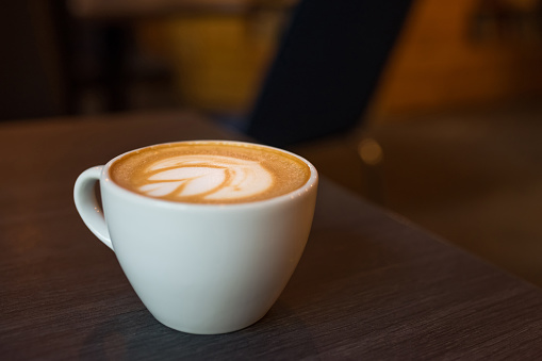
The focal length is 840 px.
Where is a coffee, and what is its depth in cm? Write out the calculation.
Location: (210, 173)
Opposite edges: (110, 170), (310, 173)
Apparent size = √((310 − 110)² + (173 − 170)²) = 200 px
Physical size ≈ 9.0 cm
Depth = focal length × physical size ÷ apparent size = 840 × 9.0 ÷ 200 = 37.8 cm
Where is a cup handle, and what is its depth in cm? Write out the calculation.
Location: (91, 204)
Opposite edges: (83, 171), (105, 245)
Apparent size = √((105 − 83)² + (245 − 171)²) = 77 px
Physical size ≈ 3.6 cm
Depth = focal length × physical size ÷ apparent size = 840 × 3.6 ÷ 77 = 39.3 cm
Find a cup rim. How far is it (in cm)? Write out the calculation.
Location: (211, 206)
Opposite edges: (100, 182), (317, 180)
Apparent size = √((317 − 100)² + (182 − 180)²) = 217 px
Physical size ≈ 9.1 cm
Depth = focal length × physical size ÷ apparent size = 840 × 9.1 ÷ 217 = 35.2 cm
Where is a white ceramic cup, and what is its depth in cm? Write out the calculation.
Location: (201, 250)
Opposite edges: (86, 225), (295, 265)
Apparent size = √((295 − 86)² + (265 − 225)²) = 213 px
Physical size ≈ 8.8 cm
Depth = focal length × physical size ÷ apparent size = 840 × 8.8 ÷ 213 = 34.7 cm
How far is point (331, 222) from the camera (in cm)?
49.0
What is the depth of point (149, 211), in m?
0.338
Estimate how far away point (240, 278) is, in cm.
35.2
